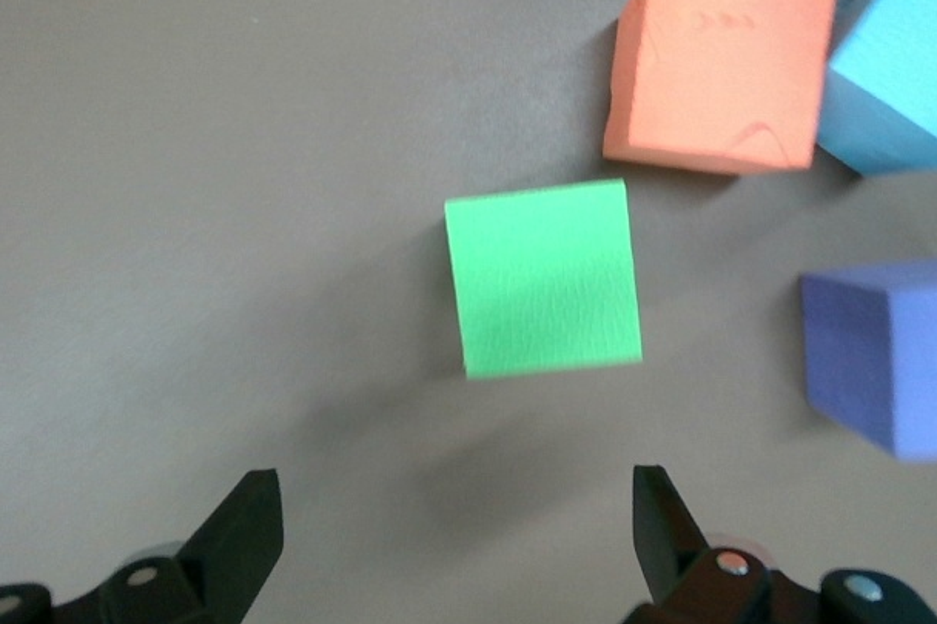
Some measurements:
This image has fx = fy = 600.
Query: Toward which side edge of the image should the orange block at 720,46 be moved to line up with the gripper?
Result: left
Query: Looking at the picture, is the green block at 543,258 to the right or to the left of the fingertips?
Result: right
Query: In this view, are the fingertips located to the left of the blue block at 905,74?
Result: yes
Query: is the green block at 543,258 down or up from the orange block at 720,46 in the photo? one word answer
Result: down
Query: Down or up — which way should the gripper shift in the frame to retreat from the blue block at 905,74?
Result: down
